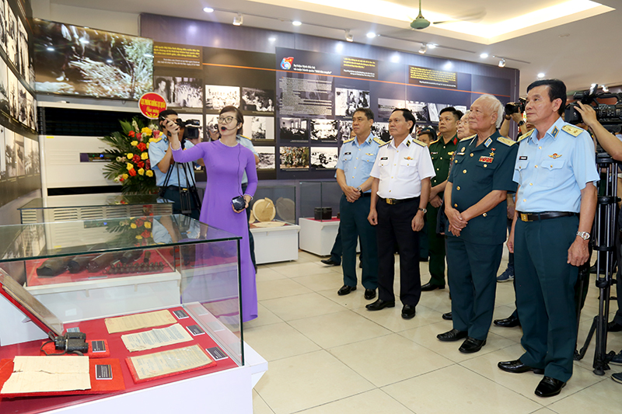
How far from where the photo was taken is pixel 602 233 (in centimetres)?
250

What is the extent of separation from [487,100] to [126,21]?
15.9 ft

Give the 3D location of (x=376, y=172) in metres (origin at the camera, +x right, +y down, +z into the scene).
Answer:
(0.60, -0.31, 3.86)

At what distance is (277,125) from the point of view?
6562 mm

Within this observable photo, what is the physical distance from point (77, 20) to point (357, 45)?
4188 millimetres

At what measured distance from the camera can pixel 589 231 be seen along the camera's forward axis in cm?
227

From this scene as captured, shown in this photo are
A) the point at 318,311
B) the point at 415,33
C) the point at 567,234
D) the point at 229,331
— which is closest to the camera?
the point at 229,331

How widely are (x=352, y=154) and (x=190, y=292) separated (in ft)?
9.56

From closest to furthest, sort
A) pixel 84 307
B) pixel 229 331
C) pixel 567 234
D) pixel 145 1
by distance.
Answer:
1. pixel 229 331
2. pixel 84 307
3. pixel 567 234
4. pixel 145 1

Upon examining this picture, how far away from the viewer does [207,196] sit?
322 cm

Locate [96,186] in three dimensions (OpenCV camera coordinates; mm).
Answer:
(-2408, -235, 4711)

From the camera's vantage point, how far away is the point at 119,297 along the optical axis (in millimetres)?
1718

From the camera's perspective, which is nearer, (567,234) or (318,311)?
(567,234)

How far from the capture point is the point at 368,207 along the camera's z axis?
4133mm

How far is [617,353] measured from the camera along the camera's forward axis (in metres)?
2.92

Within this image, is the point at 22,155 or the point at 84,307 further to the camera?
the point at 22,155

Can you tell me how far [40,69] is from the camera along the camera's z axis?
4285 mm

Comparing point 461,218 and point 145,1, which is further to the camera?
point 145,1

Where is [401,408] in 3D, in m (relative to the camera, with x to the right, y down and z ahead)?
(0.48, 1.07, 2.23)

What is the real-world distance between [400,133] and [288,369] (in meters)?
2.12

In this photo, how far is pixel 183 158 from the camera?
117 inches

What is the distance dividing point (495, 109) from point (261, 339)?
2366 mm

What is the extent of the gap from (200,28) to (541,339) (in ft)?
18.3
